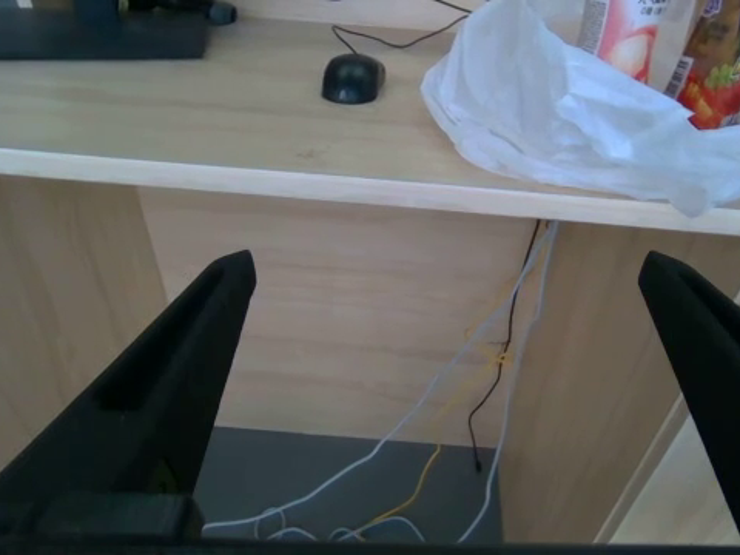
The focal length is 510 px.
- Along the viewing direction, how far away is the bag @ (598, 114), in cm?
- 26.7cm
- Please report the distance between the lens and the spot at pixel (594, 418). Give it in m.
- 0.653m
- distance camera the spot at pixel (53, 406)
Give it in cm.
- 84.4cm
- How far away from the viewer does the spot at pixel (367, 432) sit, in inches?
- 52.2in
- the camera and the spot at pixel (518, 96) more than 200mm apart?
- yes
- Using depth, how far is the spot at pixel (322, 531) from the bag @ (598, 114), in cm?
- 112.8cm
